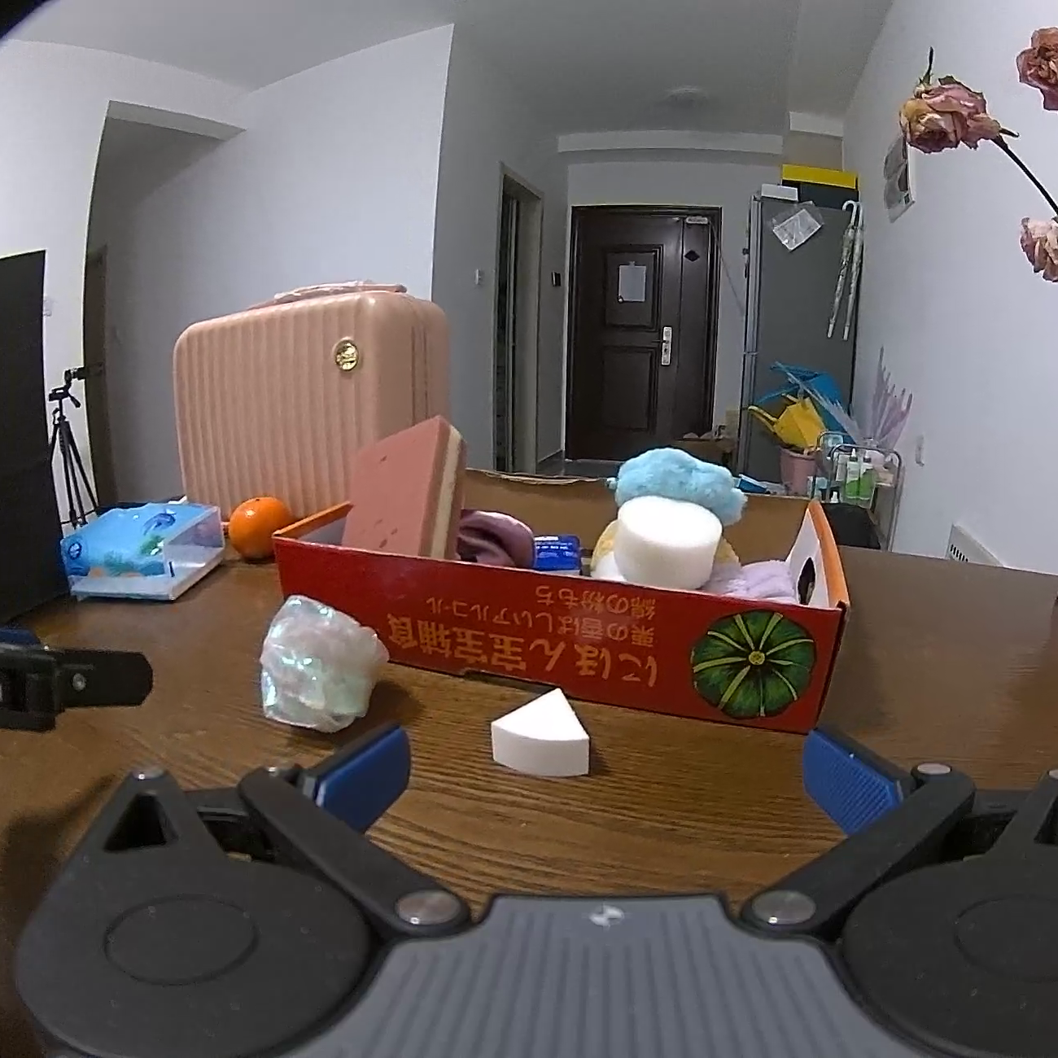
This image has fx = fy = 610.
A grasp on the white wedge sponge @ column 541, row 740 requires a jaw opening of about 42 mm.
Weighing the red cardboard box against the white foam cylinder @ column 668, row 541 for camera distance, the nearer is the red cardboard box.
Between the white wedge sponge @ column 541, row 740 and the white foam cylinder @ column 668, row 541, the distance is 135 mm.
